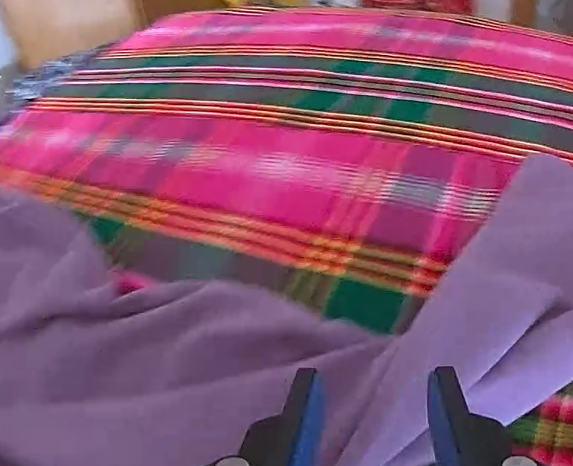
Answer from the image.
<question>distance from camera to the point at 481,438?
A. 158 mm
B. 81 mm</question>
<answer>B</answer>
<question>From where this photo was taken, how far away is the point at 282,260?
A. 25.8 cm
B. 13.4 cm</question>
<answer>A</answer>
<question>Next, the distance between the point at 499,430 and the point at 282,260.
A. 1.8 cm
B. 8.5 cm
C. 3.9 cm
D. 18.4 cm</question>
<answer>D</answer>
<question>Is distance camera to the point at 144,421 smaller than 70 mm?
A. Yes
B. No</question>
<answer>B</answer>
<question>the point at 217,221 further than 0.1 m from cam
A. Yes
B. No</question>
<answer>A</answer>
